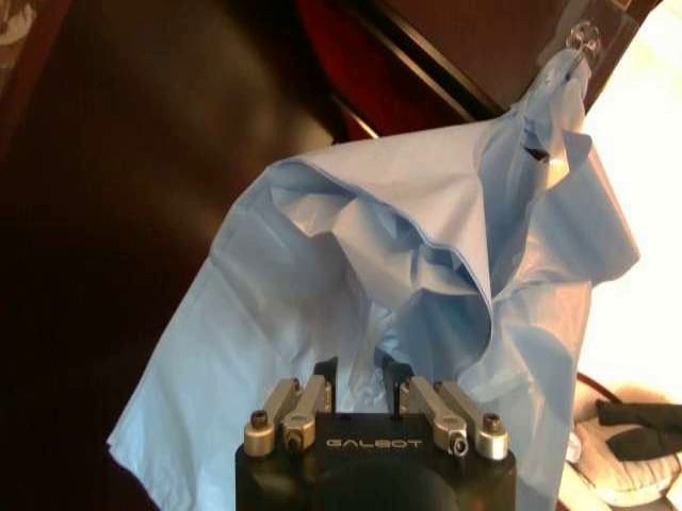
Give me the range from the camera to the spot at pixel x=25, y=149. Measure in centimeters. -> In camera coordinates, the spot at pixel x=25, y=149 has a depth of 34.0 centimeters.
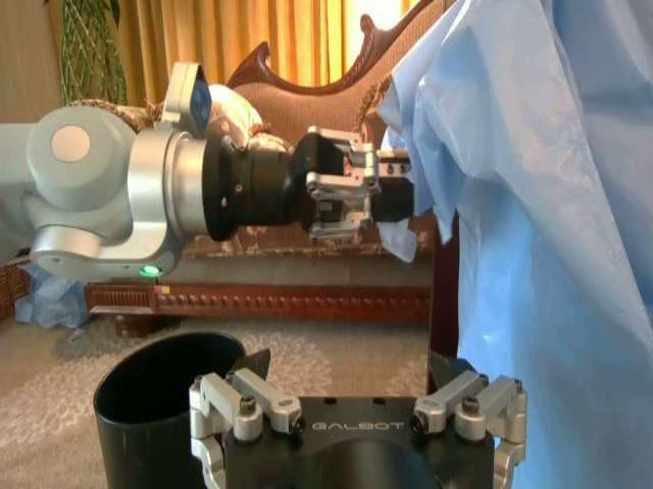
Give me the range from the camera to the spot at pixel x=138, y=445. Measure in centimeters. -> In camera coordinates, the spot at pixel x=138, y=445 has a depth of 43.6 centimeters.
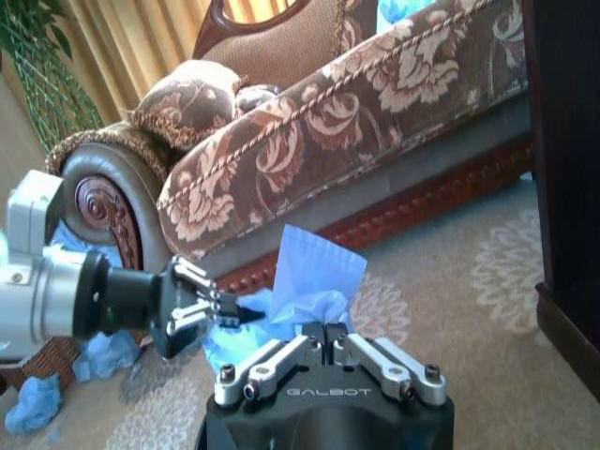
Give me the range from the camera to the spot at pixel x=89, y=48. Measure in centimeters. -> In camera coordinates, the spot at pixel x=89, y=48 has a depth of 226.1 centimeters.
